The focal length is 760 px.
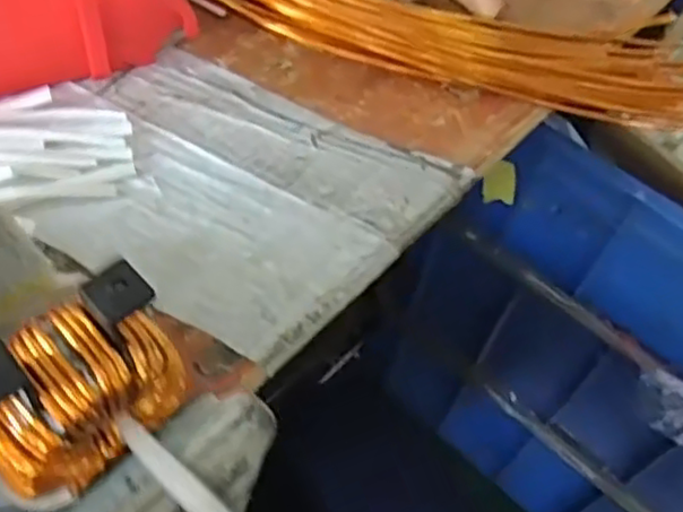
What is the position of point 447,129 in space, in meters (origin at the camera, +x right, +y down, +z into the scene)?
(0.081, -0.097, 0.585)

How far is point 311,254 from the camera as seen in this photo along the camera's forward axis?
50.2cm

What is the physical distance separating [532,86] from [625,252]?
9.58 inches

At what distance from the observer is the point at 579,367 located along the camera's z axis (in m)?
0.95

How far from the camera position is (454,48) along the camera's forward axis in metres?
0.63

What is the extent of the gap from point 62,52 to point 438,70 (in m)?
0.29

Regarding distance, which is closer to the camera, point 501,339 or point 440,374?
point 501,339

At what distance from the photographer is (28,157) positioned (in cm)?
49.9

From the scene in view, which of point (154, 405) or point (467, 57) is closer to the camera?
point (154, 405)

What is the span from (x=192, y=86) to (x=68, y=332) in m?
0.36

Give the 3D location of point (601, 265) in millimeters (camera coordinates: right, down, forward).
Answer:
(269, 9, 808)

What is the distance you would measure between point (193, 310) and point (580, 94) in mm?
362

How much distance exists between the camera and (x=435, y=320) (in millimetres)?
1092

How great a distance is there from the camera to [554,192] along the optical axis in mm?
783

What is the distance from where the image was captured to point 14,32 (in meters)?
0.50

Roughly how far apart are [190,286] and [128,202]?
80mm

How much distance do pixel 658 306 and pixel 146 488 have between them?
2.120 feet

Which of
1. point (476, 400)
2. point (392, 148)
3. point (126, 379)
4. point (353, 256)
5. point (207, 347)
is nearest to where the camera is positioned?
point (126, 379)

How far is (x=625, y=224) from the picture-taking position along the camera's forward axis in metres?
0.74

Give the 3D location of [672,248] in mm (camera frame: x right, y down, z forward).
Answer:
(305, -8, 723)

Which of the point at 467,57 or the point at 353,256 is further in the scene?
the point at 467,57

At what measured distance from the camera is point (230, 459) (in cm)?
29.3

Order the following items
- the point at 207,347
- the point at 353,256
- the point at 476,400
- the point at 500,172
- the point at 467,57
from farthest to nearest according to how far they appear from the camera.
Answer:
the point at 476,400 > the point at 500,172 > the point at 467,57 > the point at 353,256 > the point at 207,347
